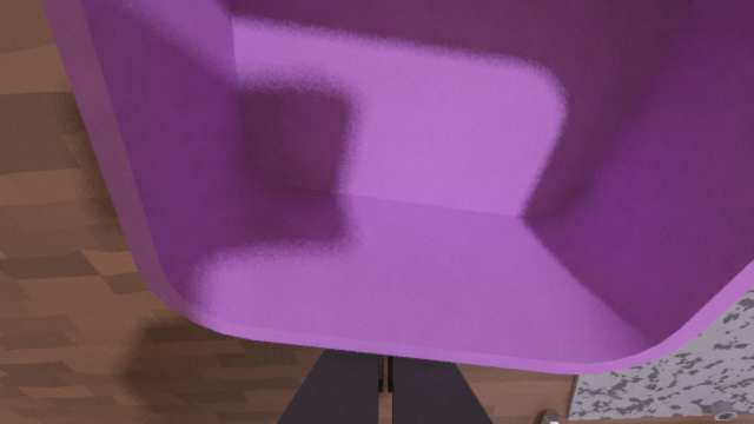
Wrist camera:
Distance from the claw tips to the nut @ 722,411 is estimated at 20.4 centimeters.
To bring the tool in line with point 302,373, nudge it left.
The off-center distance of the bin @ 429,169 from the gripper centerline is 1.2 centimeters right.
